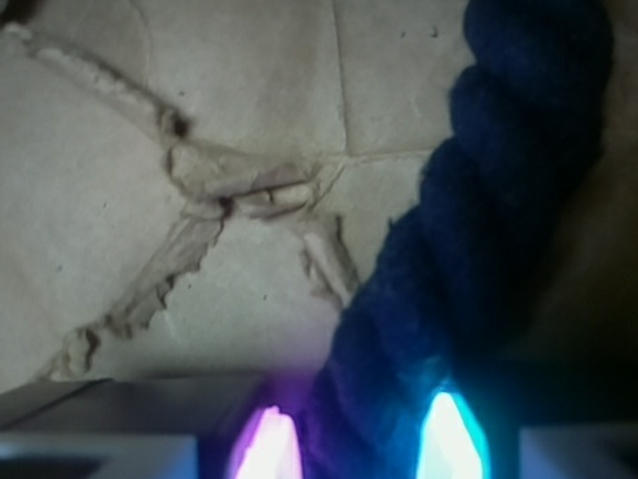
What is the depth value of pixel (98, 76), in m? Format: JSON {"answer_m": 0.069}
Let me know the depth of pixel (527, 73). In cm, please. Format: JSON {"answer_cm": 5.9}
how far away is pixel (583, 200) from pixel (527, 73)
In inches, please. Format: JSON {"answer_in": 0.7}
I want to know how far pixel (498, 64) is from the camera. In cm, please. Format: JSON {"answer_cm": 6.1}
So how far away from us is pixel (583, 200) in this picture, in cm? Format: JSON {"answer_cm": 6.0}
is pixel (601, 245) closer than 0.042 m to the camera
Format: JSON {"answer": false}
